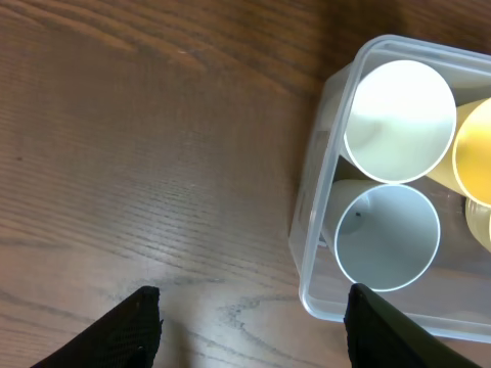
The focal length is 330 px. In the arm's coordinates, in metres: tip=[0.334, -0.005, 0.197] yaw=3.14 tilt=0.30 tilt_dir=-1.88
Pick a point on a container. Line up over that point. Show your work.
Container: at (472, 303)
Where the gripper would land: (222, 183)
Gap right in the picture ≈ 0.261 m
Gap up in the picture ≈ -0.130 m
Picture right, in the arm's axes = (cos(yaw), sin(yaw)) = (cos(3.14), sin(3.14)) = (-1.000, 0.002)
Picture up, in the arm's axes = (-sin(yaw), cos(yaw)) = (-0.002, -1.000)
Move = gap right · picture right + gap up · picture up = 0.261 · (-1.000, 0.002) + (-0.130) · (-0.002, -1.000) = (-0.261, 0.131) m
Goal = tip + move = (0.334, -0.005) + (-0.261, 0.131) = (0.073, 0.126) m
Distance to move = √((-0.261)² + 0.131²) = 0.292 m
Lined up to begin with (within 0.02 m)? 0.292 ≥ 0.02, so no
